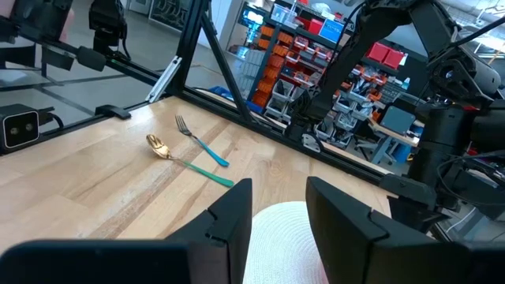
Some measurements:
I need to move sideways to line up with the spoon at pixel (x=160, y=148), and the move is 0.17 m left.
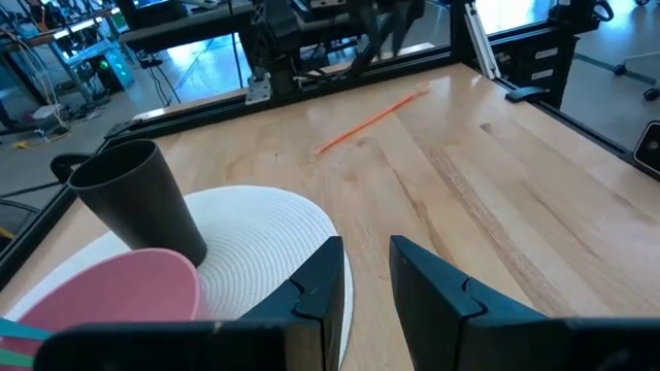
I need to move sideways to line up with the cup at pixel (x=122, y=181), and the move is 0.19 m left.
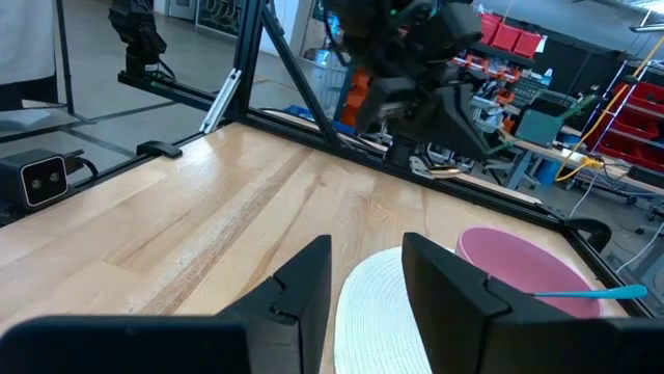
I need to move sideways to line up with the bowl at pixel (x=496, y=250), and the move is 0.20 m right.
